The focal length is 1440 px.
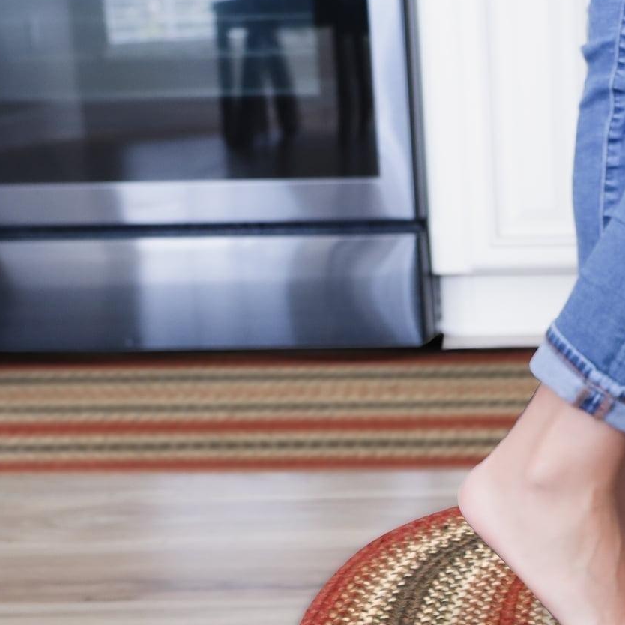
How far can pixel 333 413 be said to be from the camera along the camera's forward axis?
1.65m

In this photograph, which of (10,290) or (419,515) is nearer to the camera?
(419,515)

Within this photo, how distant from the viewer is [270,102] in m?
1.82

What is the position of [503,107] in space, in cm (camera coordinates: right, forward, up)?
(24, 181, 25)

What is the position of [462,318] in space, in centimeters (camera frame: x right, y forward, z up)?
(20, 191, -1)

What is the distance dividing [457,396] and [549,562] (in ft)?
2.42

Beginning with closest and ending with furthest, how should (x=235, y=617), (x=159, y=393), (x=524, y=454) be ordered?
(x=524, y=454) → (x=235, y=617) → (x=159, y=393)

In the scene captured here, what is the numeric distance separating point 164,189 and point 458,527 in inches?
30.5

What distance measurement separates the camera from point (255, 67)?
71.8 inches

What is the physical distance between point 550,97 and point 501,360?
1.08 feet

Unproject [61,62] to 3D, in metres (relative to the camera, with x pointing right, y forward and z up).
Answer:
(-0.32, 1.87, 0.31)

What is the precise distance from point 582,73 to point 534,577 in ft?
3.14

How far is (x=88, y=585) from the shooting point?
1212 millimetres

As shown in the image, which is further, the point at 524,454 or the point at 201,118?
the point at 201,118

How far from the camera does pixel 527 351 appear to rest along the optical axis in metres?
1.86

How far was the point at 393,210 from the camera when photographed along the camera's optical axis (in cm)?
182

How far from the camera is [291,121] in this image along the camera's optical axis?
1822 mm

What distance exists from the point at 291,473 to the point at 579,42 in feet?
2.22

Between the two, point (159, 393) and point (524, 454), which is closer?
point (524, 454)

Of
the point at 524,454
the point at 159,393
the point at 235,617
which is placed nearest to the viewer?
the point at 524,454

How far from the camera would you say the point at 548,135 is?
181 centimetres

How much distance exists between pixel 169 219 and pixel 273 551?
0.72m

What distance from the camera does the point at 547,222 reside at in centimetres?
183
